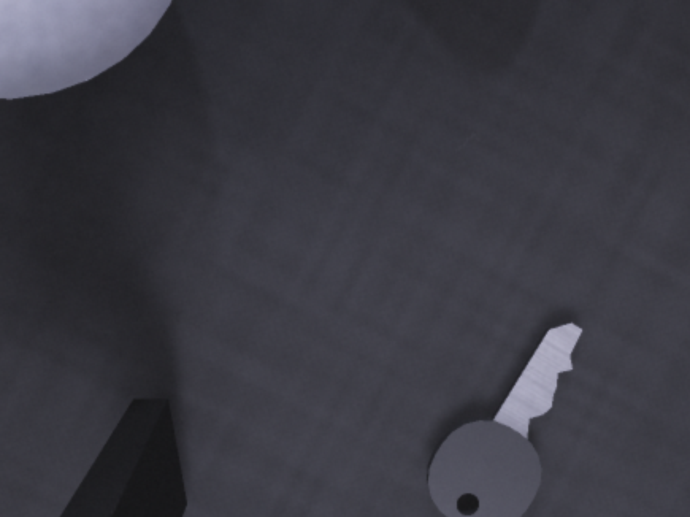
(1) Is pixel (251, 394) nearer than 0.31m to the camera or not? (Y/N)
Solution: Y
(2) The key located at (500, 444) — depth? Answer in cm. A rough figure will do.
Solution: About 14cm
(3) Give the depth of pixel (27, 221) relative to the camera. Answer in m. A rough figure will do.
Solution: About 0.14m
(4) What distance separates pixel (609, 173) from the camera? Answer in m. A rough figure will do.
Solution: About 0.14m
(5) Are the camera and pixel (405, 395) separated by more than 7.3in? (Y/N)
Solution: N
